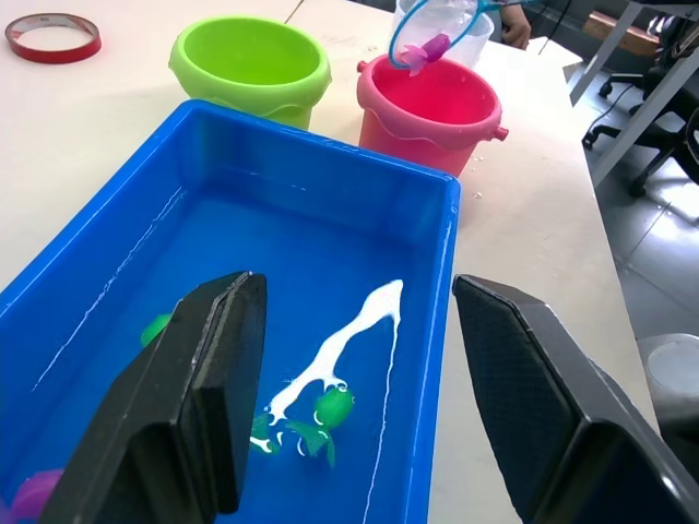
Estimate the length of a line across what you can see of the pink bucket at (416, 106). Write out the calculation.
Real size ≈ 12.4 cm
Edge pixels: (358, 88), (505, 135)
Size in pixels = √((505 - 358)² + (135 - 88)²) = 154 px
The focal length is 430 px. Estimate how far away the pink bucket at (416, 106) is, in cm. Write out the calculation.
Depth = focal length × real size / size in pixels = 430 × 12.4 / 154 = 34.6 cm
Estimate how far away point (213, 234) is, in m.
0.292
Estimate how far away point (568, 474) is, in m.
0.059
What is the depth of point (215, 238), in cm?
29.1
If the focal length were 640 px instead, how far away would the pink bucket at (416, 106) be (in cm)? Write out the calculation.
Depth = focal length × real size / size in pixels = 640 × 12.4 / 154 = 51.5 cm
